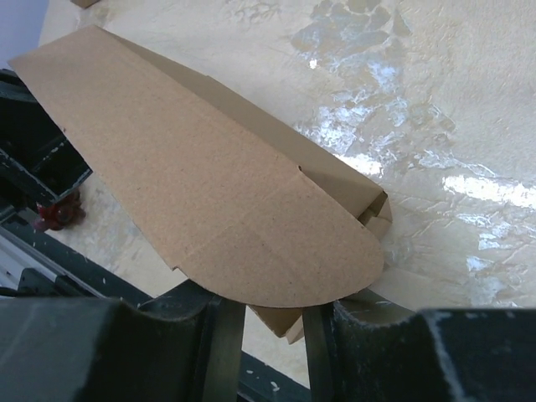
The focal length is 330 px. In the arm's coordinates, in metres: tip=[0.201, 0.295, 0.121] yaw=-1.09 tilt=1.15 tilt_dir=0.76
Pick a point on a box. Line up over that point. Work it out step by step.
Box: pixel (243, 204)
Where the gripper would land: (271, 245)
Gap right in the picture: about 0.022 m (as if seen from straight overhead; perspective puts the point's pixel left of the landing spot)
Gap up in the picture: about 0.008 m
Picture right, in the arm's axes = (cos(yaw), sin(yaw)) = (cos(-1.09), sin(-1.09)) = (0.462, -0.887)
Picture up, in the arm's axes = (-sin(yaw), cos(yaw)) = (0.887, 0.462)
Move = gap right * picture right + gap up * picture up = 0.022 * (0.462, -0.887) + 0.008 * (0.887, 0.462) = (0.017, -0.016) m
New position = tip + move = (0.201, 0.295) + (0.017, -0.016) = (0.218, 0.279) m
Distance to move = sqrt(0.017^2 + (-0.016)^2) = 0.023 m
Lined up already (within 0.02 m)? 0.023 >= 0.02, so no
